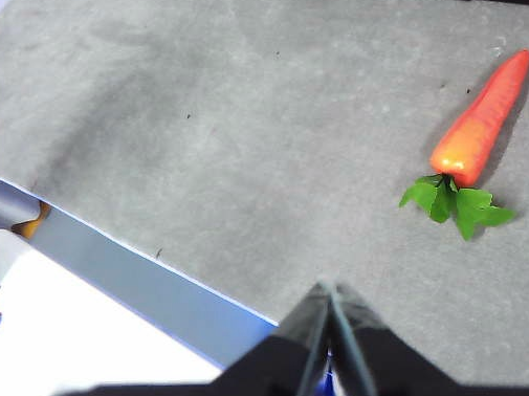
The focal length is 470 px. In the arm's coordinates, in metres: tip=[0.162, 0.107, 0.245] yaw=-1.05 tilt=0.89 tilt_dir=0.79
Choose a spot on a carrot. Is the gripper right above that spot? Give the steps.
Carrot: pixel (461, 154)
Going straight down, the gripper lands at: (428, 386)
Gap right in the image ≈ 0.043 m
Gap up in the image ≈ 0.163 m
Image right, in the arm's axes = (cos(yaw), sin(yaw)) = (cos(-1.05), sin(-1.05)) = (0.498, -0.867)
Image up, in the arm's axes = (-sin(yaw), cos(yaw)) = (0.867, 0.498)
Move = gap right × image right + gap up × image up = 0.043 × (0.498, -0.867) + 0.163 × (0.867, 0.498) = (0.163, 0.044) m
Target = tip + move = (0.162, 0.107) + (0.163, 0.044) = (0.325, 0.151) m
Length of the move = √(0.163² + 0.044²) = 0.169 m
Lined up (within 0.02 m)? 0.169 ≥ 0.02, so no
